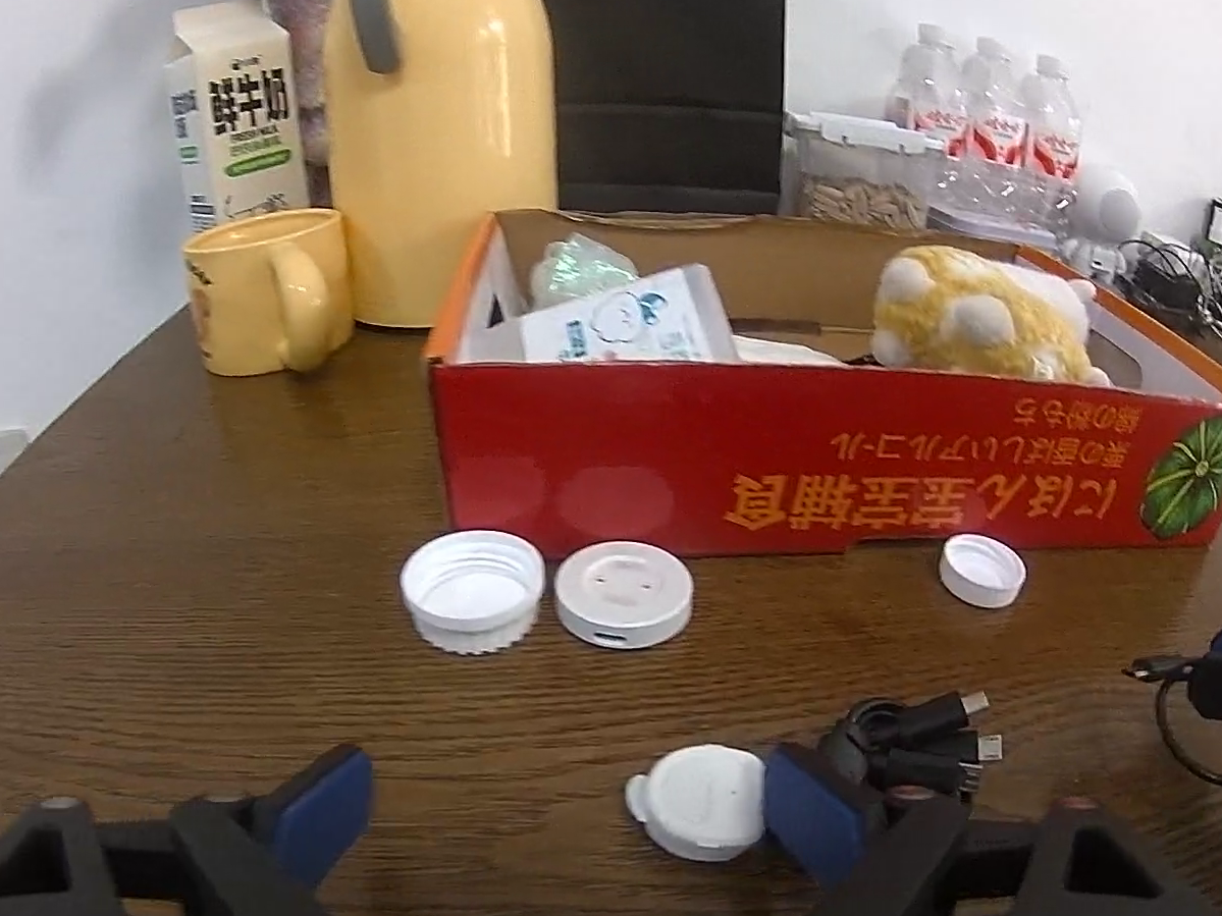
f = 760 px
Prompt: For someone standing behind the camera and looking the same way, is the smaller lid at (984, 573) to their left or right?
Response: Right.

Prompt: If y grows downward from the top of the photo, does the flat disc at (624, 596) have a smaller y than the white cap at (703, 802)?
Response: Yes.

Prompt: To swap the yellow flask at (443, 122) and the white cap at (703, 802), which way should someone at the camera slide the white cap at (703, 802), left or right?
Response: Left.

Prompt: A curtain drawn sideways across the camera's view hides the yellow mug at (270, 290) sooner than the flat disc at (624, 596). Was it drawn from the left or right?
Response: Left.

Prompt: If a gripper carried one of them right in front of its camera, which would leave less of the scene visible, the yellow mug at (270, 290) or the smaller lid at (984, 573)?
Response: The yellow mug.

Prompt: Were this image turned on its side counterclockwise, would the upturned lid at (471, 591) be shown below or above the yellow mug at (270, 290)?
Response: Above.

